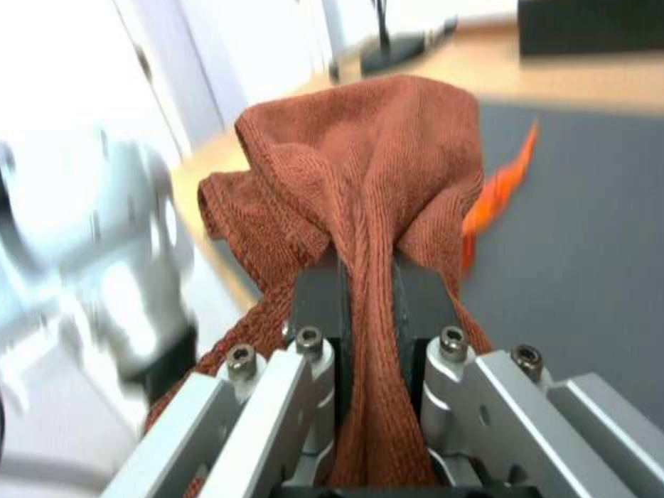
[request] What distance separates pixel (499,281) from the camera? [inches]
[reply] around 11.1 inches
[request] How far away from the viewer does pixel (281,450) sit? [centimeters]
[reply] around 6.4 centimeters
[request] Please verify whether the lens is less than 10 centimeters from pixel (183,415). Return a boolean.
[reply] true
